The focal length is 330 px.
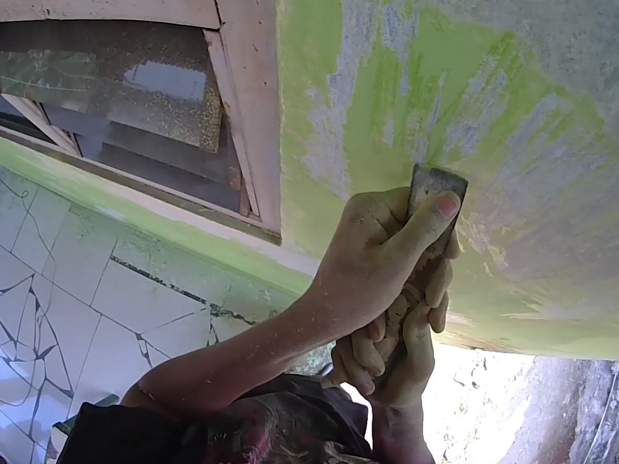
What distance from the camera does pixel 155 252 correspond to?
1.99 m

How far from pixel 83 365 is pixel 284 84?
2.37 meters

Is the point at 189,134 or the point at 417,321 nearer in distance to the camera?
the point at 417,321

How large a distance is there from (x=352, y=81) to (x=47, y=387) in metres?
2.67

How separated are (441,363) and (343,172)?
2.28 metres

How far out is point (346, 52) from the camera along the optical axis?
137 mm

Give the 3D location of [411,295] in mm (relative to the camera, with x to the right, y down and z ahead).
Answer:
(73, 44, 225)

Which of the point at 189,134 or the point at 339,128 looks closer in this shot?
the point at 339,128

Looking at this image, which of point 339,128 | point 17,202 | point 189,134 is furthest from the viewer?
point 17,202

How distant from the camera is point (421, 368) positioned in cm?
23.0

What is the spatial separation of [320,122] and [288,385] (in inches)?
19.01

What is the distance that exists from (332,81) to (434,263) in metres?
0.13

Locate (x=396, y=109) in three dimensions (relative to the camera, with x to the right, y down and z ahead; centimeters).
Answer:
(4.7, -6.4, 16.4)

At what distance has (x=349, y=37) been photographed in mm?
127

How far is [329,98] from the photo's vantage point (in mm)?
175

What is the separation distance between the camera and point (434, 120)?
0.16 meters

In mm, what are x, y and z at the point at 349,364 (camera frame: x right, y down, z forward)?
(35, 107, 254)

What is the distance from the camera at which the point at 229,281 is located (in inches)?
78.09

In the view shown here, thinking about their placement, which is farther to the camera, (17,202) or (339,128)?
(17,202)

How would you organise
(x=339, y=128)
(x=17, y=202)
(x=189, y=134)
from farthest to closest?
(x=17, y=202) > (x=189, y=134) > (x=339, y=128)

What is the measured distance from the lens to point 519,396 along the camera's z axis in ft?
7.23

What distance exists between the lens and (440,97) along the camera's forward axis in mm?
142

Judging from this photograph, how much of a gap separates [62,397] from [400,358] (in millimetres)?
2501
